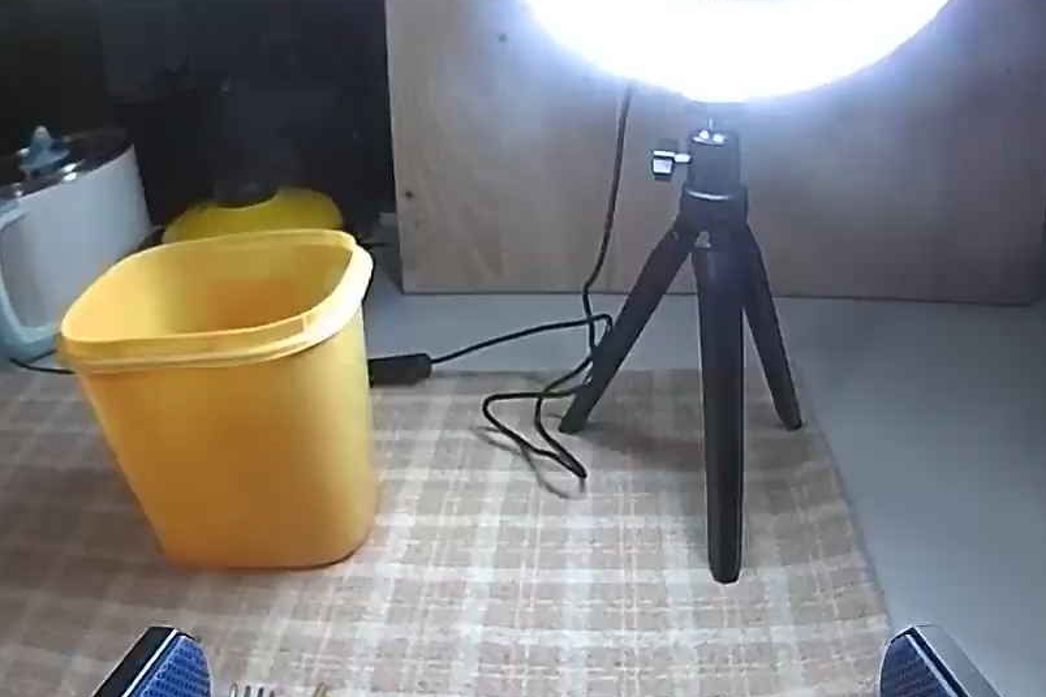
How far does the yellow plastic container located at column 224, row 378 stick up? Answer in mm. 142 mm.
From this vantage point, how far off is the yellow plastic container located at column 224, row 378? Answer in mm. 315 mm.
